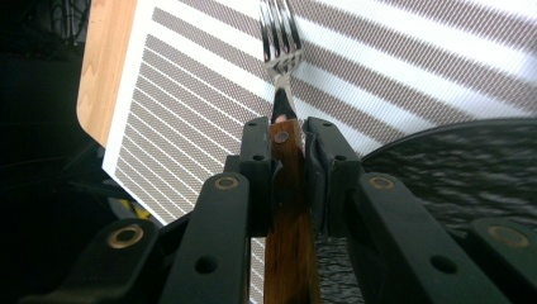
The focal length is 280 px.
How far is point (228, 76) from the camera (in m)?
0.21
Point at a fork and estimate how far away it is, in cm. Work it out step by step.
Position in the image: (284, 57)
Edges: (265, 62), (302, 58)
Size in pixels = √((302 - 265)² + (62 - 58)²) = 37 px
Physical size ≈ 2.3 cm
Depth = focal length · physical size / size in pixels = 280 · 2.3 / 37 = 17.4 cm
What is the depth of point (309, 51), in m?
0.17
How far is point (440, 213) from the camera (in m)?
0.14
